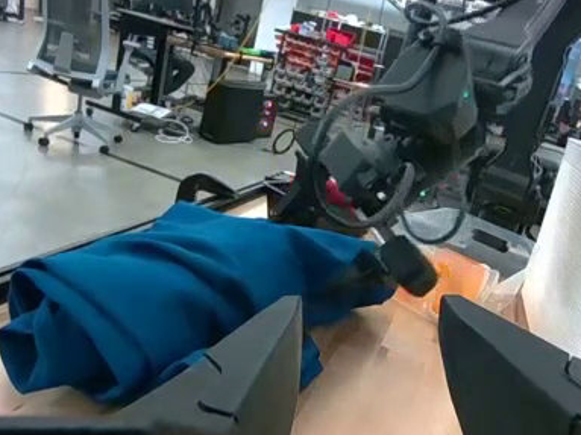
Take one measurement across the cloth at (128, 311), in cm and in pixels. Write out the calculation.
True size ≈ 28.2 cm
Opposite edges: (2, 359), (337, 233)
Apparent size = √((337 - 2)² + (359 - 233)²) = 358 px
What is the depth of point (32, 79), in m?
4.965
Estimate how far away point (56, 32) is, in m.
3.323
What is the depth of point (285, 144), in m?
5.228
